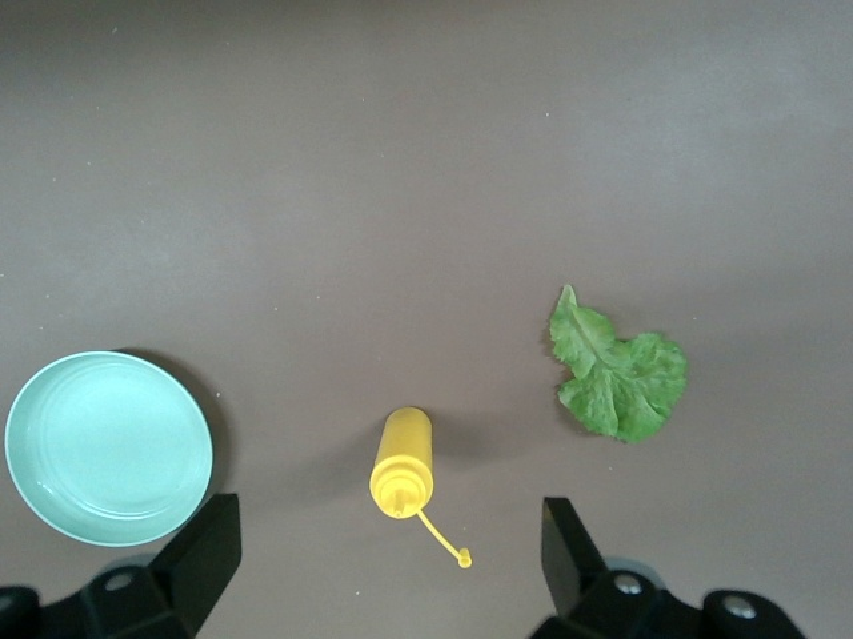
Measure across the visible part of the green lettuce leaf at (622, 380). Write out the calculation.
Actual span: about 13.8 cm
Edge pixels: (553, 343), (672, 408)
Span in the image = sqrt((672 - 553)^2 + (408 - 343)^2) = 136 px
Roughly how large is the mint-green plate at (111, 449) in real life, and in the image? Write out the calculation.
Actual span: about 19.8 cm
Edge pixels: (15, 402), (202, 495)
Span in the image = sqrt((202 - 15)^2 + (495 - 402)^2) = 209 px
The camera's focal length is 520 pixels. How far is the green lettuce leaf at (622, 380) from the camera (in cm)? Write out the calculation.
Distance = focal length * actual span / span in the image = 520 * 13.8 / 136 = 52.8 cm
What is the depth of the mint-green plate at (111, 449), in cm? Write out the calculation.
Distance = focal length * actual span / span in the image = 520 * 19.8 / 209 = 49.3 cm
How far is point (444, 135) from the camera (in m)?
0.483
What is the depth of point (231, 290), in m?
0.501
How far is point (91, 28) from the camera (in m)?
0.469
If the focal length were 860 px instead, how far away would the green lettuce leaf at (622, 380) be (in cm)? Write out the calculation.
Distance = focal length * actual span / span in the image = 860 * 13.8 / 136 = 87.3 cm
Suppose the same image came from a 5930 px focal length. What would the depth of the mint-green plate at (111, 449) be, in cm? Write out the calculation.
Distance = focal length * actual span / span in the image = 5930 * 19.8 / 209 = 561.8 cm
